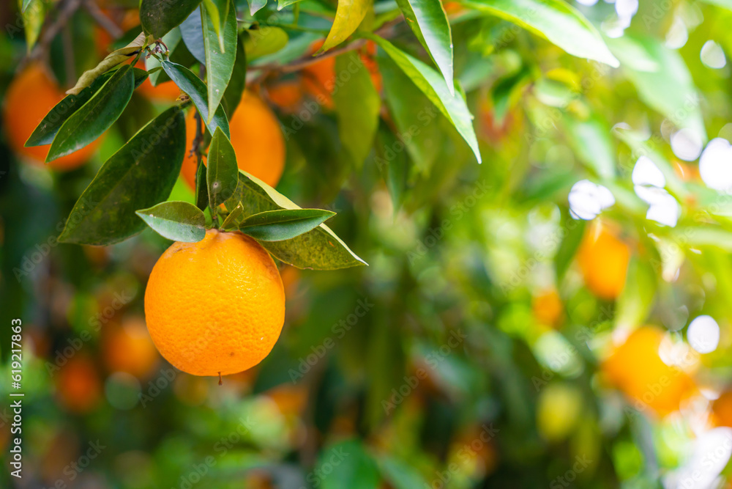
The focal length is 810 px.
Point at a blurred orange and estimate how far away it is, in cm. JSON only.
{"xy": [247, 141], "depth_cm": 56.2}
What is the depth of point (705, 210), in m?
0.69
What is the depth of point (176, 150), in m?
0.46
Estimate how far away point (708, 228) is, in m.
0.69
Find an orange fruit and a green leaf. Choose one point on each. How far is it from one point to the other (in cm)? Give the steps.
Orange fruit: pixel (215, 304), depth ≈ 40.7 cm
Green leaf: pixel (302, 245), depth ≈ 42.3 cm
Gap in the image plane ≈ 5.2 cm
Depth gap = 42.3 - 40.7 = 1.6 cm
Distance = √(gap in the image plane² + depth gap²) = √(5.2² + 1.6²) = 5.4 cm
